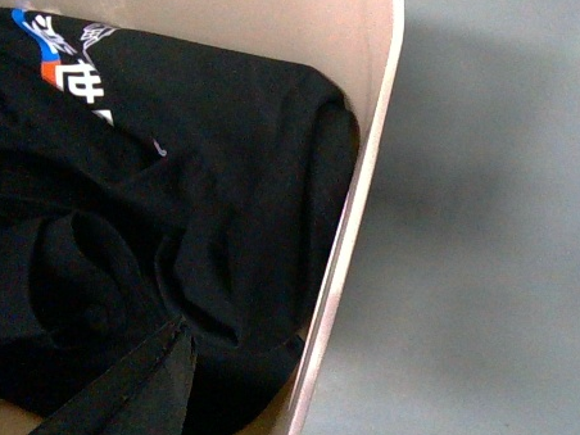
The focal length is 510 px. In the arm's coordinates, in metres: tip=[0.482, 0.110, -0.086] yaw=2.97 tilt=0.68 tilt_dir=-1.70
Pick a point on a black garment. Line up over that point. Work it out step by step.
Black garment: pixel (136, 185)
Spot straight below the gripper: (367, 299)
Error right in the image ≈ -0.146 m
Error up in the image ≈ 0.069 m
Image right, in the arm's axes = (cos(yaw), sin(yaw)) = (cos(2.97), sin(2.97)) = (-0.985, 0.171)
Image up, in the arm's axes = (-sin(yaw), cos(yaw)) = (-0.171, -0.985)
Move = error right * image right + error up * image up = -0.146 * (-0.985, 0.171) + 0.069 * (-0.171, -0.985) = (0.132, -0.093) m
New position = tip + move = (0.482, 0.110) + (0.132, -0.093) = (0.614, 0.017) m
Distance to move = sqrt(0.132^2 + (-0.093)^2) = 0.161 m
Lined up before the move (within 0.02 m)? 0.161 >= 0.02, so no
